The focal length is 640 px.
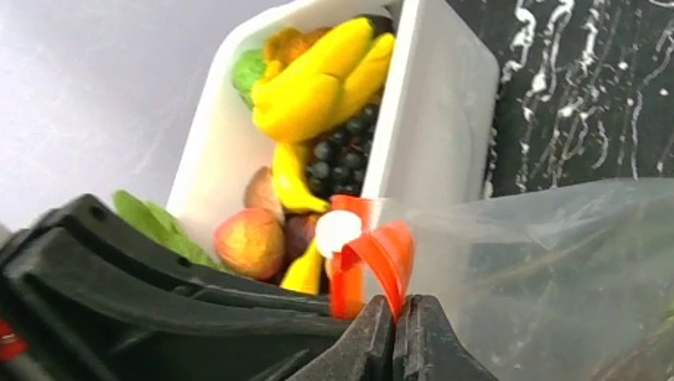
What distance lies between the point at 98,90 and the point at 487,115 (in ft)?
1.51

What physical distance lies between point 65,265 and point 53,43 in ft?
2.09

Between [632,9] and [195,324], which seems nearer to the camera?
[195,324]

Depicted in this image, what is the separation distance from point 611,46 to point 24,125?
0.60m

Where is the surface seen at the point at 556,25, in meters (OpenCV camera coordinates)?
(0.196, -0.148, 0.557)

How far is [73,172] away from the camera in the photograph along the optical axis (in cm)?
75.8

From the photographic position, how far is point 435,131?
19.24 inches

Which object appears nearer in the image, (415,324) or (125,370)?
(415,324)

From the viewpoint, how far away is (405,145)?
456mm

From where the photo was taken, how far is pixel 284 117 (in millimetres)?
569

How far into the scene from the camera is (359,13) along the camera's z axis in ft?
1.92

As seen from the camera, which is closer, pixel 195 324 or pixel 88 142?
pixel 195 324

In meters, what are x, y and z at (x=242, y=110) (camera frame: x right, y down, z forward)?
(-0.097, -0.084, 0.706)

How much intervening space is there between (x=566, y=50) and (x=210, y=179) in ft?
1.22

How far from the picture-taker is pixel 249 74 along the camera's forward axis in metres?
0.67

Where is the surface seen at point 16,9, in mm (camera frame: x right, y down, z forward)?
(-332, -189, 739)

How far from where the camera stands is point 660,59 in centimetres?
45.8

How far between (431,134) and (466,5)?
24.5 centimetres

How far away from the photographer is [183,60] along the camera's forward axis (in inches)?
33.45

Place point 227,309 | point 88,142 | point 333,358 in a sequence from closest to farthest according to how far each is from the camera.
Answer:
point 333,358 < point 227,309 < point 88,142

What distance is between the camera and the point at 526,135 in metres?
0.53

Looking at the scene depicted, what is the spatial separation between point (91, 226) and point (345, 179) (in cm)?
38.9

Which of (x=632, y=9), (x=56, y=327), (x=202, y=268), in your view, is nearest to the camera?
(x=56, y=327)
